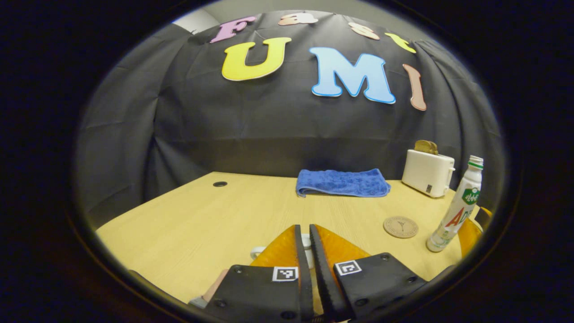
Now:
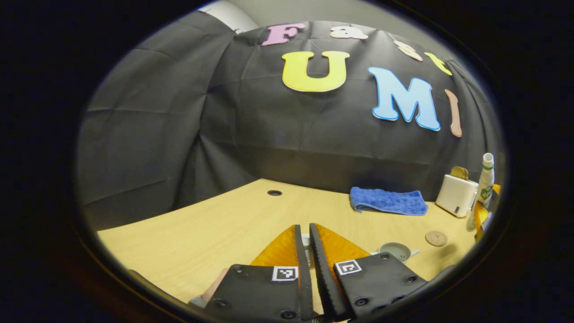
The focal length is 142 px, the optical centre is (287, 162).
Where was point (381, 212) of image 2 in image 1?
[329, 196]
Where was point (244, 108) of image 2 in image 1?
[188, 106]
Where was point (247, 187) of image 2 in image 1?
[194, 182]
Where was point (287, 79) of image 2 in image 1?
[226, 71]
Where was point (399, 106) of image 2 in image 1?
[343, 81]
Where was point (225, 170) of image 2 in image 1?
[180, 168]
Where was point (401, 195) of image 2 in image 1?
[357, 175]
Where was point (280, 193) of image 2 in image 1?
[226, 183]
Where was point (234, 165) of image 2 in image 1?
[188, 162]
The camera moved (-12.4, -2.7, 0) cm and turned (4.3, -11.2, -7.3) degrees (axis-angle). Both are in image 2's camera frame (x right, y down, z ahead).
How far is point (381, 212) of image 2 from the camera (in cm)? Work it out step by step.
In image 1: (329, 196)
Lens distortion: too large to triangulate
Depth by eye: about 38.2 cm
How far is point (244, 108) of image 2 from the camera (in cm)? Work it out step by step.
In image 1: (188, 106)
Lens distortion: too large to triangulate
Depth by eye: about 65.9 cm
